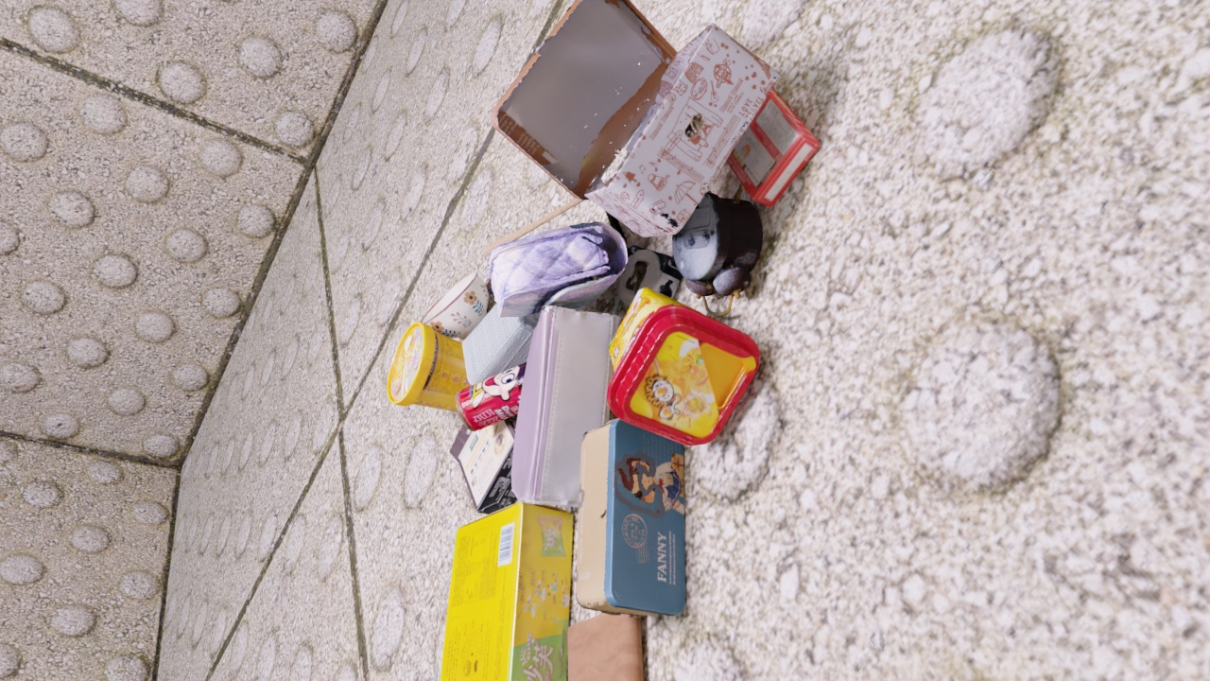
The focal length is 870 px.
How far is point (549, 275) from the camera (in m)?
0.900
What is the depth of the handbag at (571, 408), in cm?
91.3
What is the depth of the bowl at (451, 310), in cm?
127.7
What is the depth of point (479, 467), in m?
1.062
